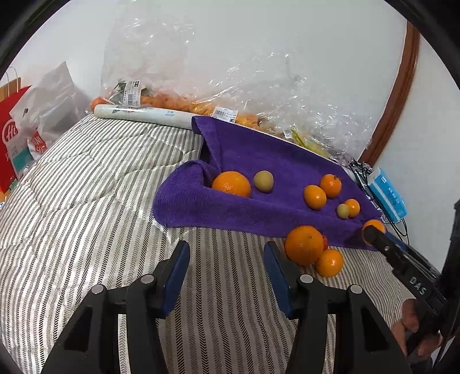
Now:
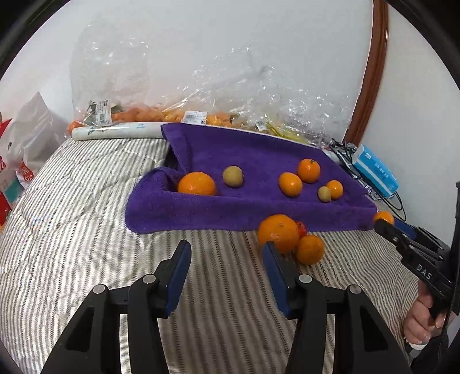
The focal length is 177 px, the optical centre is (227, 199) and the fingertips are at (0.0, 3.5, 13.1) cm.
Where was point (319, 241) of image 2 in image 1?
[339, 256]
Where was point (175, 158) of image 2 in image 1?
[208, 153]
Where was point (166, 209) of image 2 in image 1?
[200, 204]
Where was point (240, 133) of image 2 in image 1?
[270, 138]
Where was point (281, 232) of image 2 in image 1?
[309, 243]
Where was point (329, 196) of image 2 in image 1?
[346, 214]
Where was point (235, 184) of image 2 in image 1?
[266, 189]
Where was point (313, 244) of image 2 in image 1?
[334, 259]
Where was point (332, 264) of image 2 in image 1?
[345, 279]
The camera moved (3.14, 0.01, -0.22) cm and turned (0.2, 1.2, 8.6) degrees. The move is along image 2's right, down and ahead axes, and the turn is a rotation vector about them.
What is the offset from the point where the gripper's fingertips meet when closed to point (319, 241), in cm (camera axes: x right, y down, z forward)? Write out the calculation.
Same point in image 1: (339, 256)
Lens distortion: too large to triangulate
Estimated depth ≈ 16.0 cm
Right of the camera ≈ 9.5 cm
Down from the camera ≈ 4.3 cm
From the fingertips = (right, down, depth) - fingertips = (9.5, 4.3, 16.0) - (0.0, 3.5, 13.1) = (9.5, 0.8, 2.9) cm
Between the fingers? no
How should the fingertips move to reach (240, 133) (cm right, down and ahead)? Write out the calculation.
Same point in image 1: (270, 138)
Lens distortion: small
With the camera's turn undone = (270, 138) rotated by (-0.2, -1.2, -8.6) degrees = (257, 134)
Shift in x = 257 - 240 = 17 px
Pixels from centre = 257 - 227 = 30 px
Depth = (focal length · move right - pixels from centre · move ahead) / shift = (177 · 3.14 - 30 · (-0.22)) / 17 = (555.78 - (-6.6)) / 17 = 562.38 / 17 = 33.1 cm
Right of the camera ≈ 2.7 cm
Down from the camera ≈ -13.1 cm
From the fingertips = (right, down, depth) - fingertips = (2.7, -13.1, 33.1) - (0.0, 3.5, 13.1) = (2.7, -16.6, 20.0) cm
Between the fingers? no
